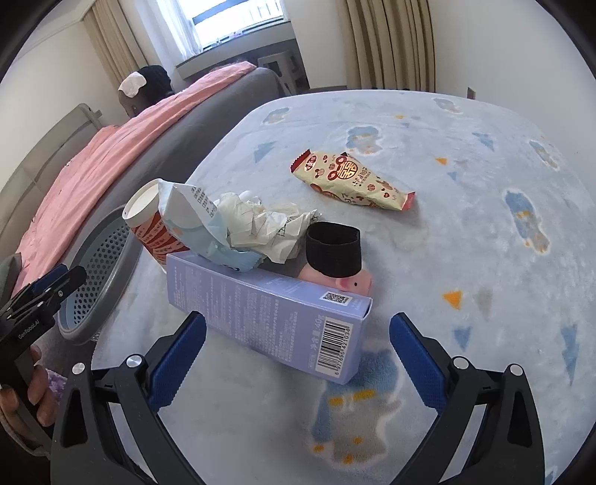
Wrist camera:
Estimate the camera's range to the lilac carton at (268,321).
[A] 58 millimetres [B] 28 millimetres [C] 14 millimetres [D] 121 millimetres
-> [D]
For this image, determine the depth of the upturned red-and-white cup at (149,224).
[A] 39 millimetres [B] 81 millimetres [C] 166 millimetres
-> [C]
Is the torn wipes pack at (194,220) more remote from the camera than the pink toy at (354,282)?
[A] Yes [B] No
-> [B]
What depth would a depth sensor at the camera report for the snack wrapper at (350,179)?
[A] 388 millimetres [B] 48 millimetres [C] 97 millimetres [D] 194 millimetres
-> [D]
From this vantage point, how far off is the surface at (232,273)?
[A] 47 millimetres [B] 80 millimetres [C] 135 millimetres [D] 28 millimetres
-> [C]
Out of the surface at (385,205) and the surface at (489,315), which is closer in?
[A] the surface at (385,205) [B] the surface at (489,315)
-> [B]
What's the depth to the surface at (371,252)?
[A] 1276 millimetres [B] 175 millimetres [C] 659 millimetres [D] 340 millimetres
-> [B]
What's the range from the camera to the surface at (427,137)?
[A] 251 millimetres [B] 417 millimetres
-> [A]
